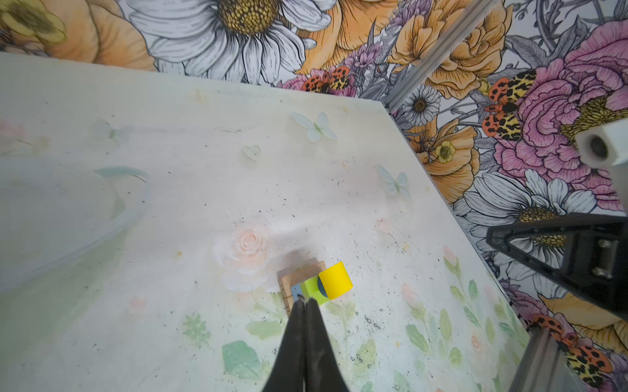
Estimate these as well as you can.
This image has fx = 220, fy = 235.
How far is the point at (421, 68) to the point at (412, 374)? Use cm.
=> approx 74.3 cm
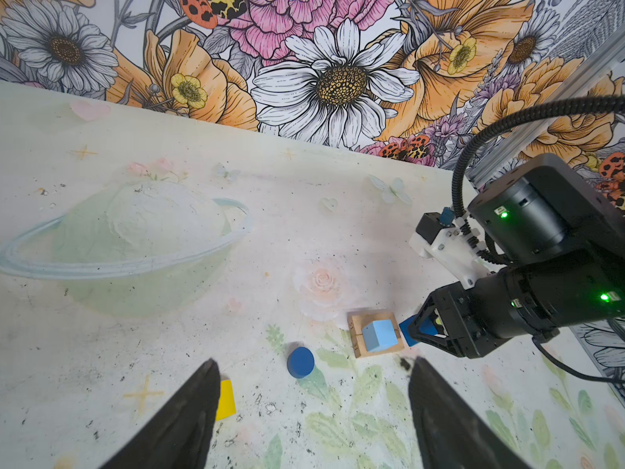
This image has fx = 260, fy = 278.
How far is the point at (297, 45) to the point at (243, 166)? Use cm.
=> approx 21.8 cm
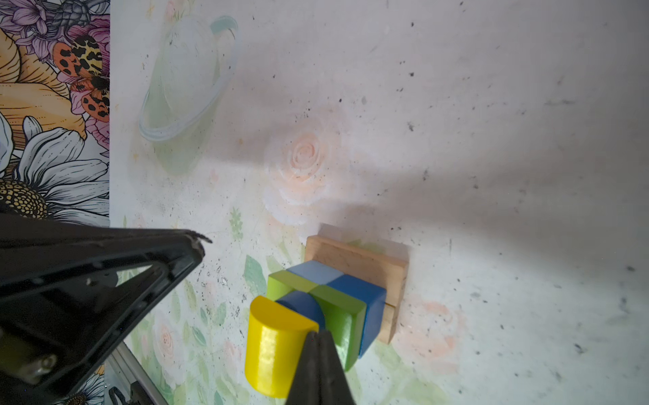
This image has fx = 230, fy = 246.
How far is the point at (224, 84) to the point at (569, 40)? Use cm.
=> approx 27.3 cm
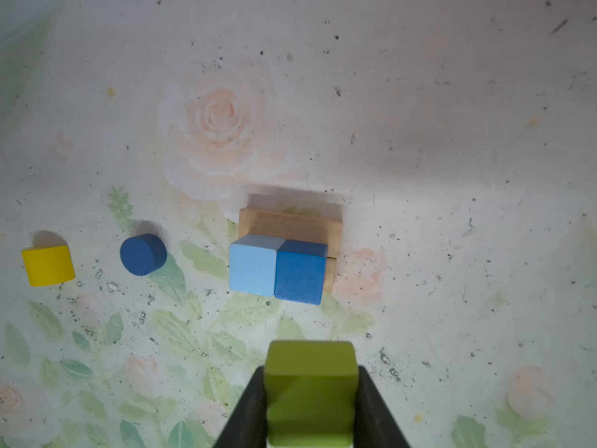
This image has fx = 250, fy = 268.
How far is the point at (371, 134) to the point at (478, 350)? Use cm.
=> approx 17.4 cm
